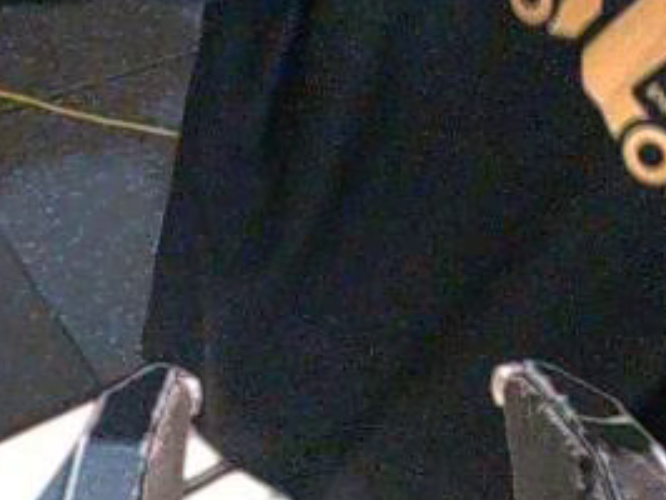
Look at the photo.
nearer the camera? pixel (x=612, y=481) or the black shirt at (x=639, y=3)
a. pixel (x=612, y=481) b. the black shirt at (x=639, y=3)
a
With pixel (x=642, y=51) as zero, what's the depth of pixel (x=3, y=208)?
a. 1.853 m b. 0.855 m
b
delta depth pixel (x=196, y=108) vs pixel (x=602, y=456)?
a. 0.143 m b. 0.291 m c. 0.416 m d. 0.204 m
c
How far from the camera would you say pixel (x=524, y=43) is?
a. 0.357 m b. 0.086 m c. 0.175 m d. 0.727 m
a
Tell me the distance between the black shirt at (x=639, y=3) and pixel (x=524, y=43).
a. 0.086 m b. 0.159 m c. 0.047 m
c
